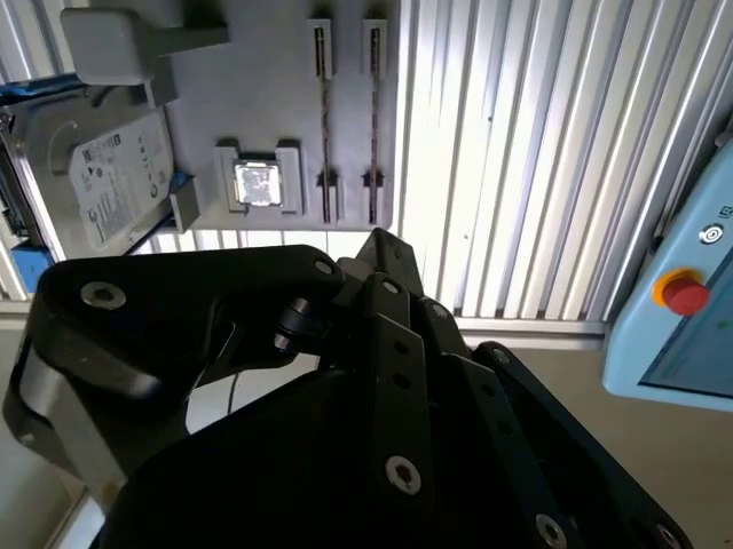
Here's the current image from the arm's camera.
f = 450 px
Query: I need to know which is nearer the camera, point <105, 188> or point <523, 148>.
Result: Looking at point <105, 188> and point <523, 148>, the camera sits closer to point <105, 188>.
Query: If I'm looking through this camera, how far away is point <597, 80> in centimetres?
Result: Point <597, 80> has a depth from the camera of 32.0 cm.
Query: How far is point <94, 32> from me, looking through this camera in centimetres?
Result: Along the camera's viewing axis, point <94, 32> is 18.6 cm out.
